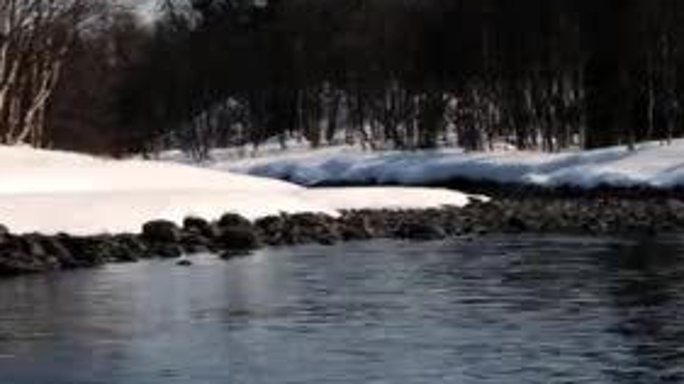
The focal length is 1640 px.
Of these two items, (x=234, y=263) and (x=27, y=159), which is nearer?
(x=234, y=263)

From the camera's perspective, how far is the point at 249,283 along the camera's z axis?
77.5 feet

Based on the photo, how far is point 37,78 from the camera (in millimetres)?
56602

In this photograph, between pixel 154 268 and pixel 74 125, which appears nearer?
pixel 154 268

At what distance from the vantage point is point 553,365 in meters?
14.7

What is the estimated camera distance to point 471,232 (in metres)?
35.2

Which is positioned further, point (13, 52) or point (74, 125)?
point (74, 125)

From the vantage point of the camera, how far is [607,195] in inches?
2079

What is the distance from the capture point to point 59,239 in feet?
93.0

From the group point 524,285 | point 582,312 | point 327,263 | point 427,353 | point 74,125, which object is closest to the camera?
point 427,353

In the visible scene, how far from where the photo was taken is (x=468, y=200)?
43.8 m

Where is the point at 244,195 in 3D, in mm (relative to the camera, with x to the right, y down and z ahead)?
(-2153, 80, 36223)

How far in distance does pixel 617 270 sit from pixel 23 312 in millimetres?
9556

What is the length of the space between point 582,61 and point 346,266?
49853mm

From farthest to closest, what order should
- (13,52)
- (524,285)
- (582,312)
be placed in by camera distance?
1. (13,52)
2. (524,285)
3. (582,312)

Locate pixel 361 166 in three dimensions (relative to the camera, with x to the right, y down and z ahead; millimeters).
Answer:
(859, -1134, 72560)

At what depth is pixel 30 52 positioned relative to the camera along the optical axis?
170 ft

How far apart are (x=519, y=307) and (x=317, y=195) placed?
63.3 feet

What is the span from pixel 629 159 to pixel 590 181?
2848 millimetres

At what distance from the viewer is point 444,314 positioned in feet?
62.7

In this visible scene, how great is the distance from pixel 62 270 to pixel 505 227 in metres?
12.9

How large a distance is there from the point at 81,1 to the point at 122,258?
22.7 m

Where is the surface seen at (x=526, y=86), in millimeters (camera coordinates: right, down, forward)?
(8981, -5145, 79622)
